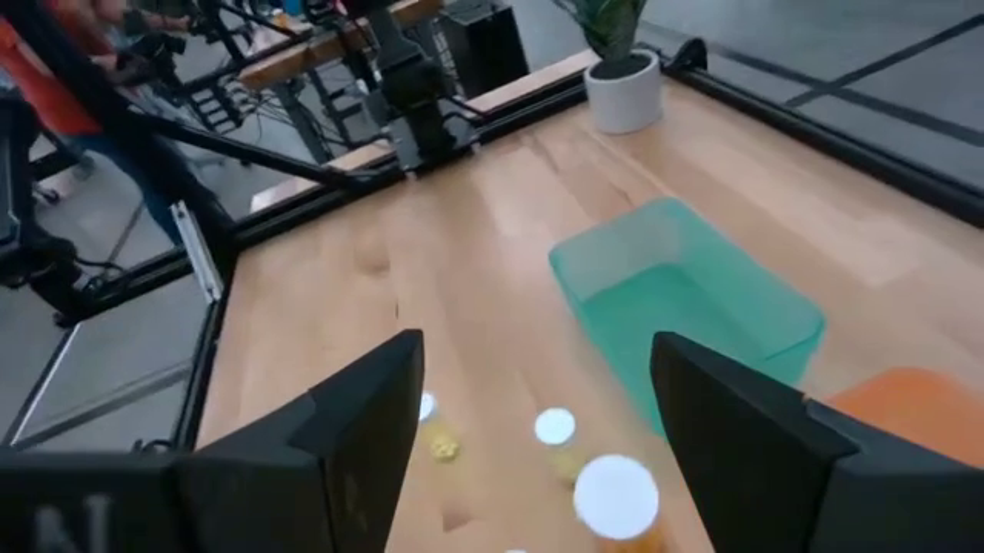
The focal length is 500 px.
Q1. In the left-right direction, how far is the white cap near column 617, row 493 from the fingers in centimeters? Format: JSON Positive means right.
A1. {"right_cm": 6}

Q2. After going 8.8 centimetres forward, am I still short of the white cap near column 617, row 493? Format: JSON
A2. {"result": true}

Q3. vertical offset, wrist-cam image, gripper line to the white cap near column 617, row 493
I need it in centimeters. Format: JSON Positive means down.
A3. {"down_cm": 14}

